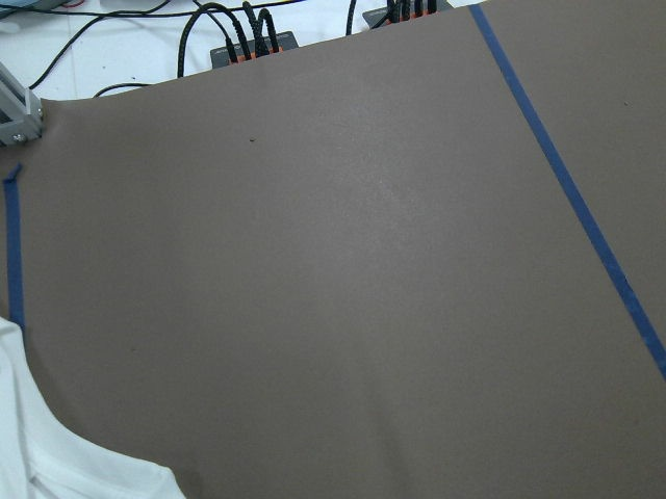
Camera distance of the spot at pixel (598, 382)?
Approximately 11.8in
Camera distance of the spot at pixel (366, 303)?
Approximately 12.7in
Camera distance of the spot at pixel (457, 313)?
Approximately 12.6in
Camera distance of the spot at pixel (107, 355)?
Approximately 12.5in
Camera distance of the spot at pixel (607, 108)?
Approximately 14.8in
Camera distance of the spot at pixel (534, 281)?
Approximately 12.8in
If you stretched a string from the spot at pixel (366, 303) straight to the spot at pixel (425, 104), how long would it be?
Approximately 6.7in
